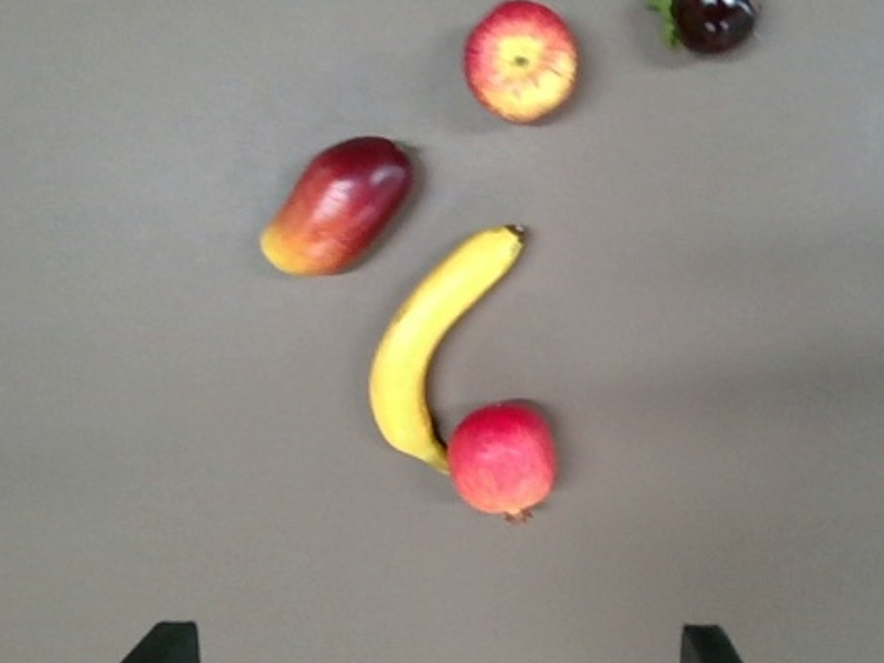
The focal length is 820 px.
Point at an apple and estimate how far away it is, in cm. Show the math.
Location: (518, 49)
Edge pixels: (481, 102), (563, 20)
Size in pixels = sqrt((563 - 481)^2 + (102 - 20)^2) = 116 px
Physical size: about 7.2 cm
Depth = focal length * physical size / size in pixels = 820 * 7.2 / 116 = 50.9 cm
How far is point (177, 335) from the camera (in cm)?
63.3
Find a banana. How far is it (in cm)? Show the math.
Location: (480, 259)
Edge pixels: (398, 450), (470, 236)
Size in pixels = sqrt((470 - 398)^2 + (450 - 236)^2) = 226 px
Physical size: about 16.6 cm
Depth = focal length * physical size / size in pixels = 820 * 16.6 / 226 = 60.2 cm
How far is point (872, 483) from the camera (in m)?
0.61
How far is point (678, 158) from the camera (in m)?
0.58
